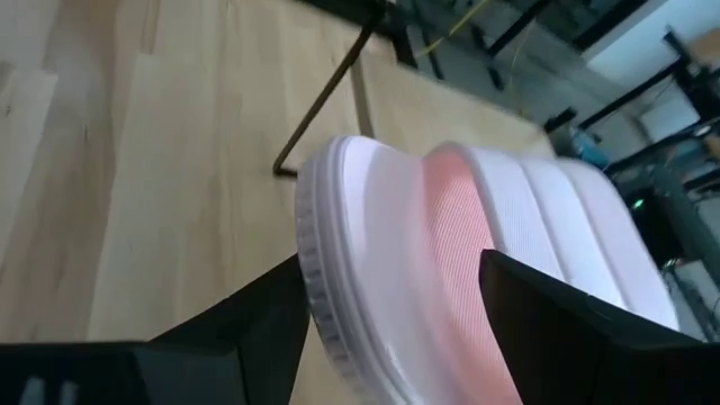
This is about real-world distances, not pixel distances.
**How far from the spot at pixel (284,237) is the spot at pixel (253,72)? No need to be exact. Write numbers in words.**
Seven inches

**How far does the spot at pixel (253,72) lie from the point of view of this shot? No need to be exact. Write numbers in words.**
Fifteen inches

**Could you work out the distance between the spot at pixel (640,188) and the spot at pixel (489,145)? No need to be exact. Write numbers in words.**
One hundred nine inches

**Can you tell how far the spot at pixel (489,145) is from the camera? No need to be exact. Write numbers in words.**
Ten inches

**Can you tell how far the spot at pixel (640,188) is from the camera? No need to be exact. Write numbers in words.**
Ninety-five inches

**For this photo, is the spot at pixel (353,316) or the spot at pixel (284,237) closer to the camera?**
The spot at pixel (353,316)

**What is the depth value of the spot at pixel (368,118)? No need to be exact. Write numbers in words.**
Eight inches

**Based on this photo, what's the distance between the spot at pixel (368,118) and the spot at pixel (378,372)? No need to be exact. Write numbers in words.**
Six inches

